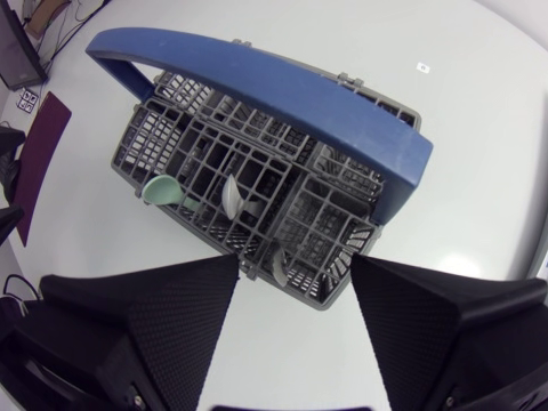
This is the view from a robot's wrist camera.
What depth does the camera see the surface at x=182, y=268 at (mm)?
77
Which is closer: the surface at x=257, y=139, the surface at x=409, y=153?
surface at x=409, y=153
The surface at x=260, y=252 or the surface at x=414, y=175: which one is farther away from the camera?
surface at x=260, y=252
Need depth of the surface at x=260, y=272 from the camera. [mm]
158
depth of the surface at x=312, y=177
[mm]
158
Could you tell me how far apart the surface at x=260, y=252 and the surface at x=260, y=272 really are (mm)?
12
